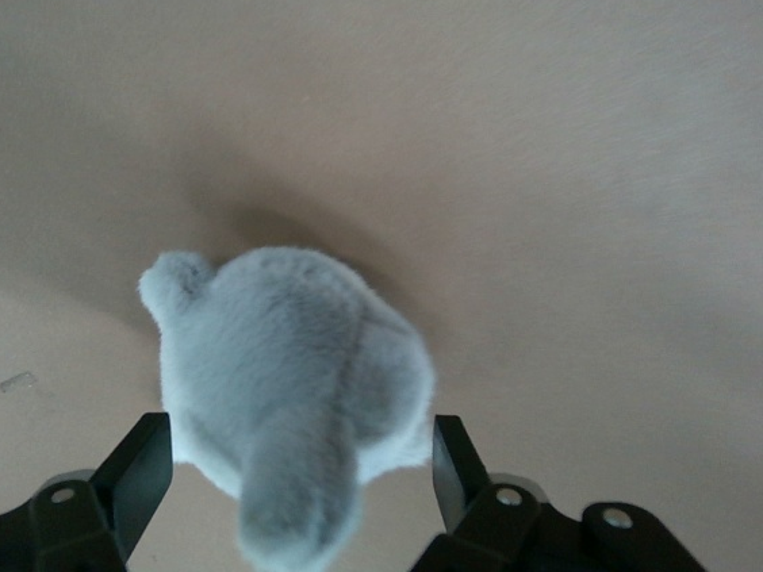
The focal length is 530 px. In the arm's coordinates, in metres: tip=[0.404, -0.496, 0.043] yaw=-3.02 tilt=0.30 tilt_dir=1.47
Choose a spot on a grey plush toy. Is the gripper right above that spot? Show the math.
Grey plush toy: pixel (291, 384)
Going straight down, the gripper lands at: (316, 363)
Offset right in the picture ≈ 0.001 m
Offset up in the picture ≈ 0.037 m (measured in the arm's xy plane; from this camera angle, the point appears below the landing spot)
Picture right, in the arm's axes = (cos(yaw), sin(yaw)) = (cos(-3.02), sin(-3.02)) = (-0.993, -0.121)
Picture up, in the arm's axes = (-sin(yaw), cos(yaw)) = (0.121, -0.993)
Move = offset right · picture right + offset up · picture up = 0.001 · (-0.993, -0.121) + 0.037 · (0.121, -0.993) = (0.003, -0.037) m
Goal = tip + move = (0.404, -0.496) + (0.003, -0.037) = (0.407, -0.533) m
Length of the move = √(0.003² + (-0.037)²) = 0.037 m
Lined up (within 0.02 m)? 0.037 ≥ 0.02, so no
